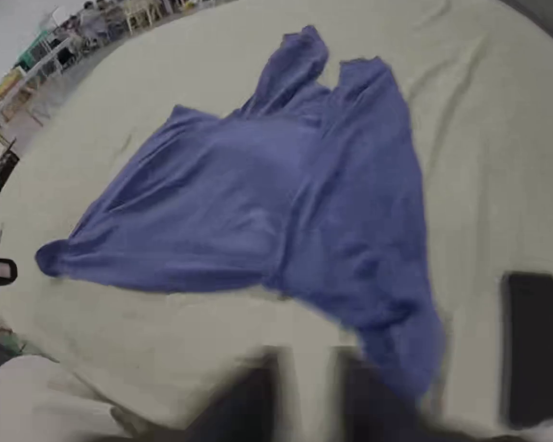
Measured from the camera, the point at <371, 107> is 0.332 metres away.
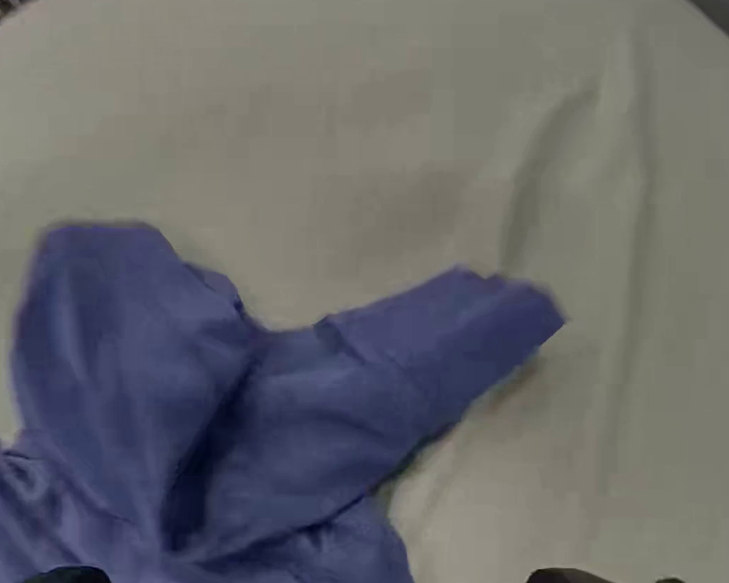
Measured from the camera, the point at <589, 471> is 0.120 metres away.
